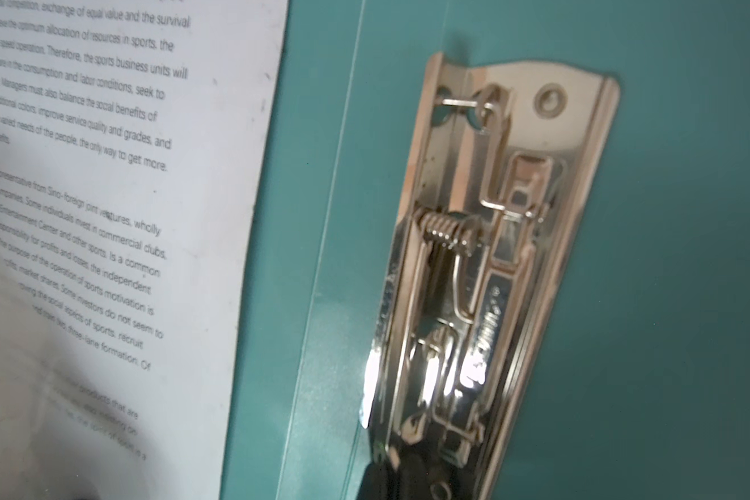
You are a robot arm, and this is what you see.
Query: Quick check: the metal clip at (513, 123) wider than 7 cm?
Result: No
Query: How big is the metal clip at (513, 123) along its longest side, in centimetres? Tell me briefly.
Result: close to 8.4 cm
